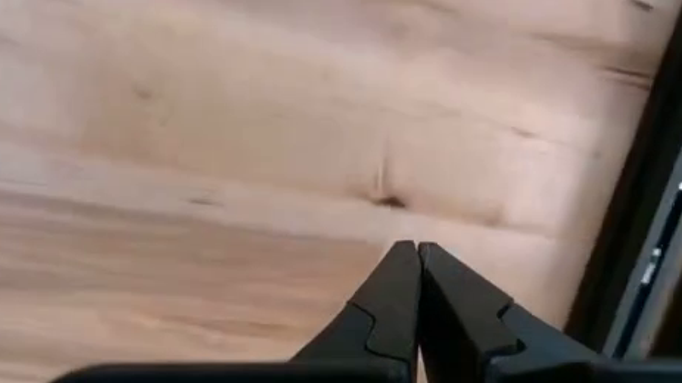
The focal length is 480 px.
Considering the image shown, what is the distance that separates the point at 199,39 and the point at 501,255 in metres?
0.12

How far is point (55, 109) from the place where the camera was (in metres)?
0.12

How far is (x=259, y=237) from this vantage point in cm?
14.4

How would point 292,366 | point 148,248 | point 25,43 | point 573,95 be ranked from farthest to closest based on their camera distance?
1. point 573,95
2. point 148,248
3. point 25,43
4. point 292,366

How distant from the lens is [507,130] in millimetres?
154

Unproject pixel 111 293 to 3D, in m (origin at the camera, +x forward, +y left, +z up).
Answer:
(0.138, 0.064, -0.028)

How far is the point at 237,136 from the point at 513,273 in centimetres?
11.0

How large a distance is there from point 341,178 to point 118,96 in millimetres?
63

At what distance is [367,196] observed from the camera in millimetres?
149

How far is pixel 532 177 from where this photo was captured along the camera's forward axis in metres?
0.16

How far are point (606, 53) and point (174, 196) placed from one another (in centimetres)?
14.6

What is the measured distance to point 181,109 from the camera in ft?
0.42

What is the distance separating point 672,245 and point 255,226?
0.15 meters

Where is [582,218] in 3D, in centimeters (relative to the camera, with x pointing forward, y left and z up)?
(17.4, -9.2, -1.0)

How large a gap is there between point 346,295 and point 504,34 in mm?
97

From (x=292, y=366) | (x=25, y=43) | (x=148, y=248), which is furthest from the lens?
(x=148, y=248)

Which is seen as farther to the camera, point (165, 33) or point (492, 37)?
point (492, 37)

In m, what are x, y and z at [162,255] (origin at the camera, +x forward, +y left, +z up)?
(0.138, 0.050, -0.018)

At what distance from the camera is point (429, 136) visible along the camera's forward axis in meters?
0.15

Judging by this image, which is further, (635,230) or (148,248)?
(635,230)

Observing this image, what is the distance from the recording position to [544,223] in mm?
170

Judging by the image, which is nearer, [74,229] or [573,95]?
[74,229]

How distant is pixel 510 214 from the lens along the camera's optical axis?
165 mm
